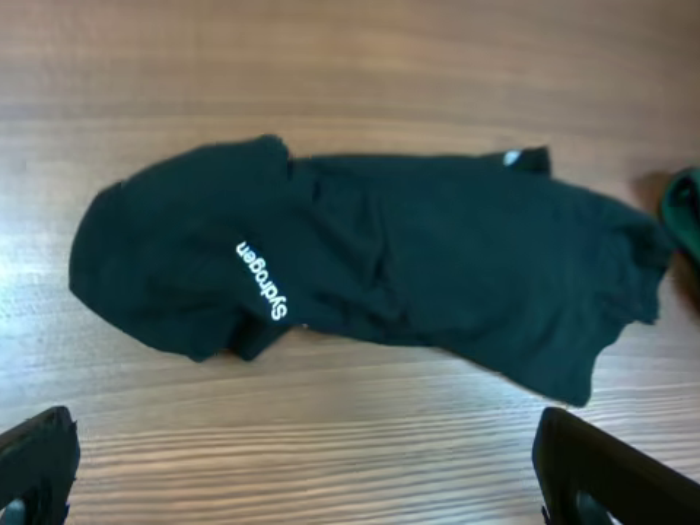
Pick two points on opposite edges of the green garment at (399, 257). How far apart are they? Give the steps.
Physical size ≈ 54.7 cm
Edges: (82, 222), (655, 287)
Size in the image = √((655 - 82)² + (287 - 222)²) = 577 px
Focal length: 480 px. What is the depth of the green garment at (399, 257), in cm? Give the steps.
Depth = focal length × physical size / size in the image = 480 × 54.7 / 577 = 45.5 cm
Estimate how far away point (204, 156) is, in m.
0.39
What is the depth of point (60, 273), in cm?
36.9
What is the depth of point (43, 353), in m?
0.36
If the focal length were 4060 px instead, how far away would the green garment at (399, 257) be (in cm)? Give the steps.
Depth = focal length × physical size / size in the image = 4060 × 54.7 / 577 = 384.9 cm
